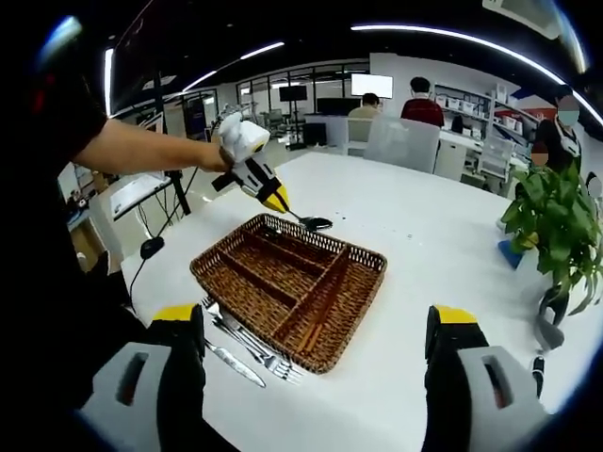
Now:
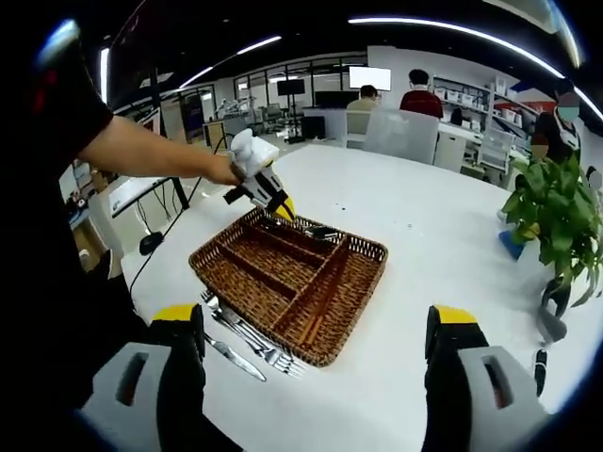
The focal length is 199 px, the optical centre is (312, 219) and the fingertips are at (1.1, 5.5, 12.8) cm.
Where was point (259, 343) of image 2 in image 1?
[259, 350]
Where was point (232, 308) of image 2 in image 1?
[232, 315]
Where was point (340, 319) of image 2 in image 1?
[339, 327]
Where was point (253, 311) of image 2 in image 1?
[254, 318]
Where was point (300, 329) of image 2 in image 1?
[299, 336]
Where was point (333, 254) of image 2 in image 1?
[333, 264]
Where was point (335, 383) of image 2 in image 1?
[334, 390]
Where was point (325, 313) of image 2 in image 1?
[324, 321]
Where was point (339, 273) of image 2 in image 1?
[339, 282]
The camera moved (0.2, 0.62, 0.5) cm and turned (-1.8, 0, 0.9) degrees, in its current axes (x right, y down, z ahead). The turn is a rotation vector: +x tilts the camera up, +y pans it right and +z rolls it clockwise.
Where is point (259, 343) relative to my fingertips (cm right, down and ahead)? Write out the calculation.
Same point in image 1: (259, 350)
Lens distortion: too large to triangulate
Depth by eye ≈ 27.7 cm
Right of the camera ≈ -8.9 cm
Down from the camera ≈ 20.6 cm
From the fingertips = (right, down, depth) - fingertips = (-8.9, 20.6, 27.7) - (1.1, 5.5, 12.8) = (-10.0, 15.1, 14.9) cm
Between the fingers? no
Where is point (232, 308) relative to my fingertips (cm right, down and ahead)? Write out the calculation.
Same point in image 1: (232, 315)
Lens distortion: too large to triangulate
Depth by eye ≈ 31.5 cm
Right of the camera ≈ -14.6 cm
Down from the camera ≈ 16.1 cm
From the fingertips = (right, down, depth) - fingertips = (-14.6, 16.1, 31.5) - (1.1, 5.5, 12.8) = (-15.7, 10.6, 18.7) cm
Between the fingers? no
